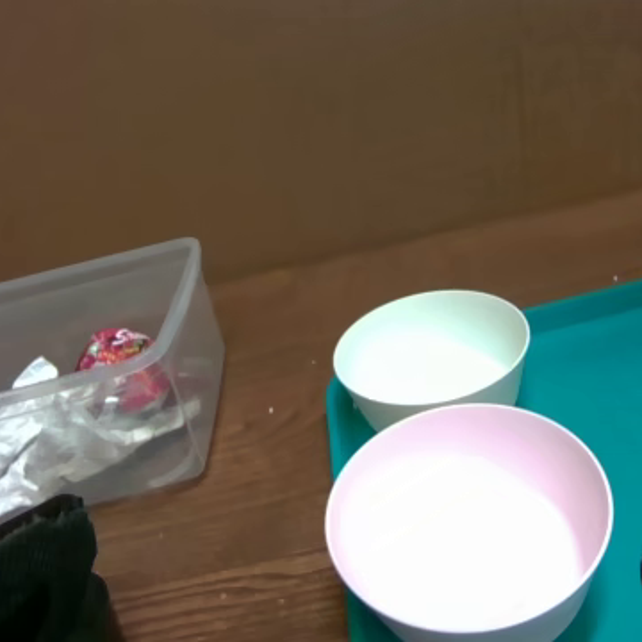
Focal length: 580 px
Quick check: fingertips to the bowl at pixel column 469, row 509, along the approach axis, how far?
(1) 5.6 in
(2) 3.4 in
=> 1
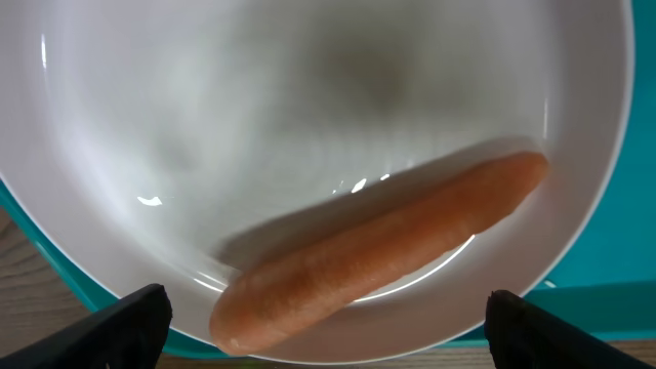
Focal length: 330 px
Quick check: fingertips to the teal tray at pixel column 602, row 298, along the approach axis, how far?
(1) 1.0 in
(2) 0.2 in
(3) 0.5 in
(4) 2.1 in
=> 1
